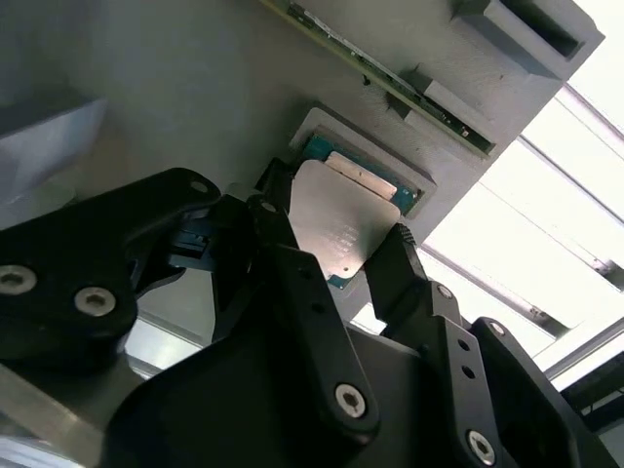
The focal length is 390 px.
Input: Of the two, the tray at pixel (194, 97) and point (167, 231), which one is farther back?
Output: tray at pixel (194, 97)
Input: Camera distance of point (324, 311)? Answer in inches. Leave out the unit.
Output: 3.2
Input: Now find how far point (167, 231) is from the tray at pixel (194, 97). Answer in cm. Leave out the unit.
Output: 6.9
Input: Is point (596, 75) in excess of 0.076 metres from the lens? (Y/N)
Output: Y.
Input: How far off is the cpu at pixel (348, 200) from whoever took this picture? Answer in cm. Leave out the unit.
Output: 14.4
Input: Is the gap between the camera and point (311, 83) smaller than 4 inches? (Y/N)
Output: N.
